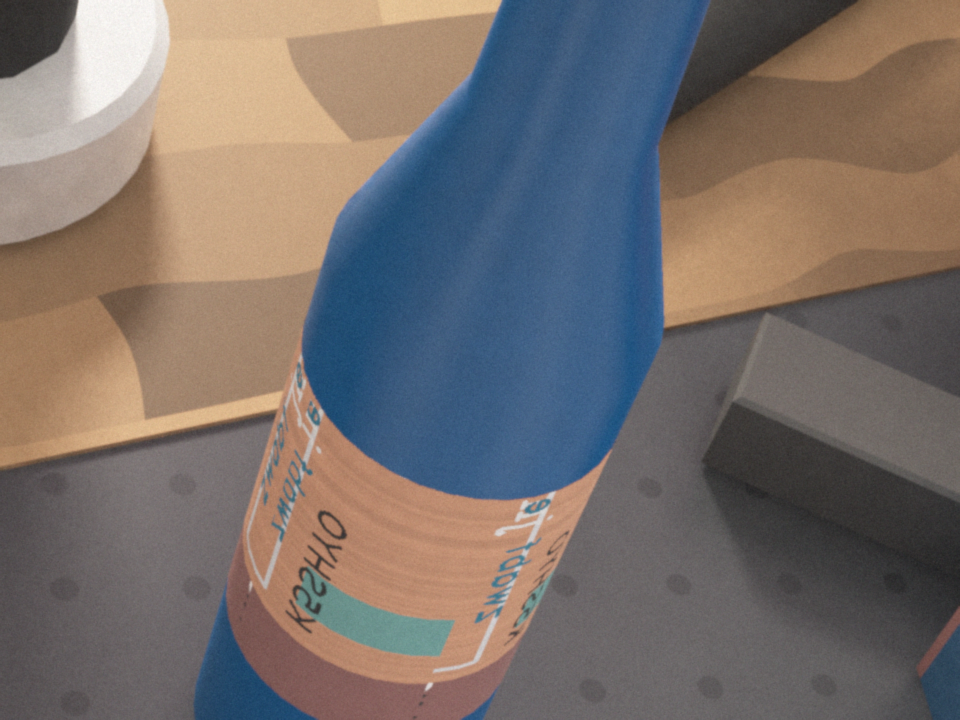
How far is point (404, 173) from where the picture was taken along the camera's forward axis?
363mm

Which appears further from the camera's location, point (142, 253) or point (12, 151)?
point (142, 253)

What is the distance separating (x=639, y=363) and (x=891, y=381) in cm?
20.0

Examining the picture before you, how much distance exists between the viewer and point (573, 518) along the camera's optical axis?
15.92 inches

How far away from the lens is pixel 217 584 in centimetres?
49.8

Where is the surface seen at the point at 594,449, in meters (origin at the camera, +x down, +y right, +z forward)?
(0.015, 0.020, 0.384)

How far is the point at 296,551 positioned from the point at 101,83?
17.9 centimetres

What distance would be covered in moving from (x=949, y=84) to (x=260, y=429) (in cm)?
27.8

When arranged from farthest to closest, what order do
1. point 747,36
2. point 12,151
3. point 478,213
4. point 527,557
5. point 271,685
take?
point 747,36
point 12,151
point 271,685
point 527,557
point 478,213

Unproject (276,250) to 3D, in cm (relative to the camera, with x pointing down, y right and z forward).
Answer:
(-2.8, -5.2, 57.0)

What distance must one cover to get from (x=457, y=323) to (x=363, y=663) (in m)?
0.088

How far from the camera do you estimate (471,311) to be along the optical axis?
0.357 meters

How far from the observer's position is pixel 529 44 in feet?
1.095

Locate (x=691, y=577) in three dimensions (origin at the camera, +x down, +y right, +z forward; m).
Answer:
(0.052, 0.051, 0.535)

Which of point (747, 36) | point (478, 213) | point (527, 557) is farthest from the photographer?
point (747, 36)

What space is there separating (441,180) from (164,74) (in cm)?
26.6

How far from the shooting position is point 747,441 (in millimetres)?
549

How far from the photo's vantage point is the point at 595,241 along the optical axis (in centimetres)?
35.3

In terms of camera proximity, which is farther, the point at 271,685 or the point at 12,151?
the point at 12,151

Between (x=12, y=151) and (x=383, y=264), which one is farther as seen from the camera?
(x=12, y=151)

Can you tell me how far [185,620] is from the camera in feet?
1.604

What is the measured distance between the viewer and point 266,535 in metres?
0.417

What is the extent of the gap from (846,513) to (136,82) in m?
0.205
